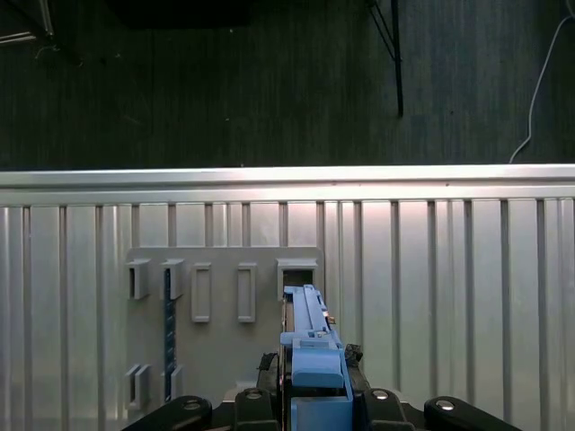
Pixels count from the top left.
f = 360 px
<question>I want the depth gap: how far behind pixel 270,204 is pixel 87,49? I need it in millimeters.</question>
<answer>Roughly 819 millimetres.</answer>
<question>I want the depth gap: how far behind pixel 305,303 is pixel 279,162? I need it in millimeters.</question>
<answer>Roughly 973 millimetres.</answer>
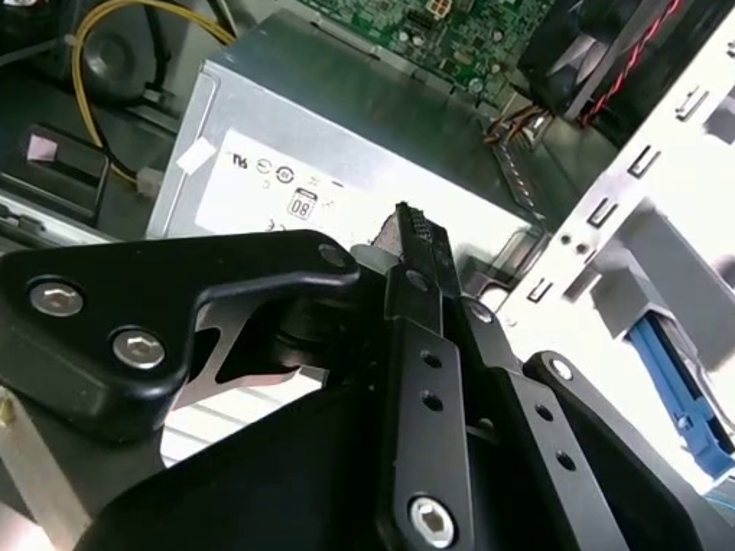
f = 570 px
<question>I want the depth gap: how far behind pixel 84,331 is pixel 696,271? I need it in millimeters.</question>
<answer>Roughly 242 millimetres.</answer>
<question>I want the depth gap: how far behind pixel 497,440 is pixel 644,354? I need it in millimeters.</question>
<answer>Roughly 268 millimetres.</answer>
